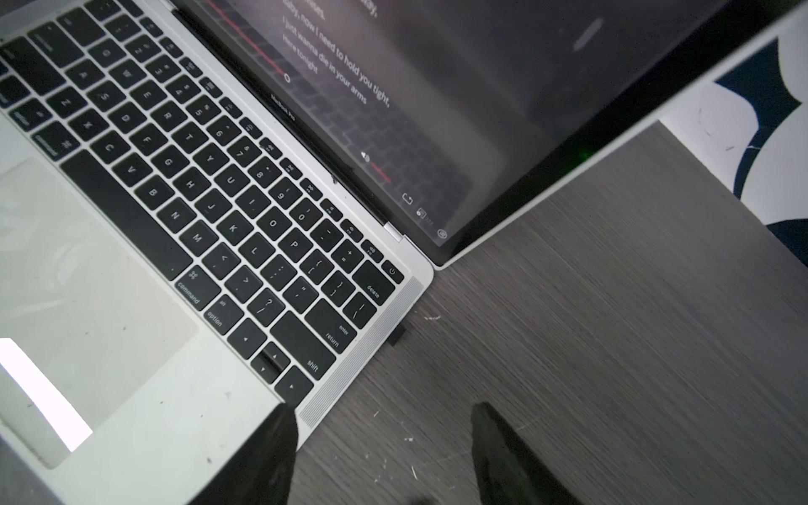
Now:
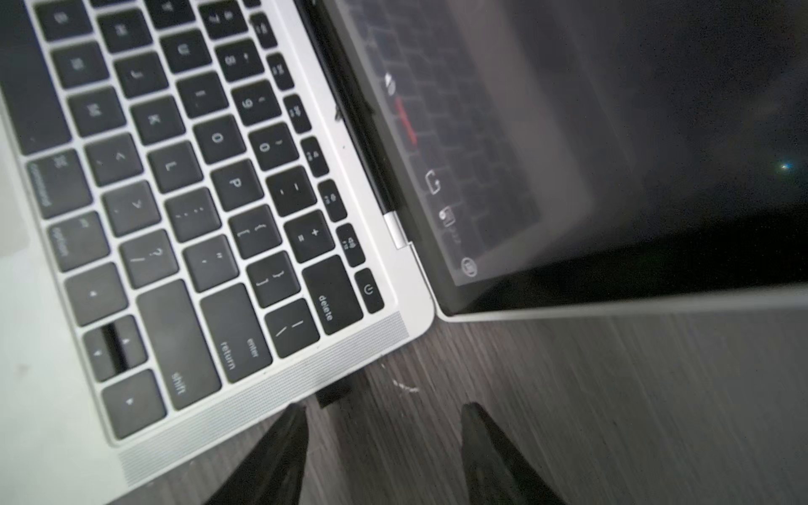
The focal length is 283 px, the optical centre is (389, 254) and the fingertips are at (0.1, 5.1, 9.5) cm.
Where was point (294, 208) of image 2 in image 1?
[332, 244]
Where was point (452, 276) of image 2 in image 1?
[435, 243]
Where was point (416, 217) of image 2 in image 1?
[402, 219]
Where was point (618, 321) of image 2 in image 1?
[532, 222]
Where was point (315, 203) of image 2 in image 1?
[343, 236]
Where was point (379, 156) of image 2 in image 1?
[368, 194]
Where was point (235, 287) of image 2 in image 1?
[320, 302]
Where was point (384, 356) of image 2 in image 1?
[413, 305]
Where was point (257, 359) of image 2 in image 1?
[348, 335]
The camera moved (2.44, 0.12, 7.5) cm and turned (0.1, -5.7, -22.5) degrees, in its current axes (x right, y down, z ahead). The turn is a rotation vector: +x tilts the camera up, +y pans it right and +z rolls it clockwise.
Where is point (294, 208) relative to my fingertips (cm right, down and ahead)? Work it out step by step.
Match in image 1: (332, 244)
Lens distortion: small
With the camera's turn undone = (332, 244) rotated by (-0.1, 5.7, 22.5) degrees = (368, 229)
Disparity in x = 368 − 294 = 74 px
Pixels from centre = 368 − 389 = -21 px
Depth = (focal length × move right − pixels from centre × move ahead) ÷ disparity = (283 × 2.44 − (-21) × 7.5) ÷ 74 = (690.52 − (-157.5)) ÷ 74 = 848.02 ÷ 74 = 11.5 cm
Right of the camera = (x − centre x) × depth ÷ focal length = (294 − 389) × 11.5 ÷ 283 = -3.9 cm
Down from the camera = (y − centre y) × depth ÷ focal length = (208 − 254) × 11.5 ÷ 283 = -1.9 cm
Offset = (right, down, depth) − fingertips = (-3.9, -1.9, 11.5) − (0.1, 5.1, 9.5) = (-4.0, -7.0, 2.0) cm
Between the fingers? no
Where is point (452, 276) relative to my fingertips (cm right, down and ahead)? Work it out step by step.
Match in image 1: (435, 243)
Lens distortion: small
With the camera's turn undone = (435, 243) rotated by (-0.1, 5.7, 22.5) degrees = (464, 268)
Disparity in x = 464 − 452 = 12 px
Pixels from centre = 464 − 389 = 75 px
Depth = (focal length × move right − pixels from centre × move ahead) ÷ disparity = (283 × 2.44 − 75 × 7.5) ÷ 12 = (690.52 − 562.5) ÷ 12 = 128.02 ÷ 12 = 10.7 cm
Right of the camera = (x − centre x) × depth ÷ focal length = (452 − 389) × 10.7 ÷ 283 = 2.4 cm
Down from the camera = (y − centre y) × depth ÷ focal length = (276 − 254) × 10.7 ÷ 283 = 0.8 cm
Offset = (right, down, depth) − fingertips = (2.4, 0.8, 10.7) − (0.1, 5.1, 9.5) = (2.3, -4.3, 1.2) cm
Between the fingers? no
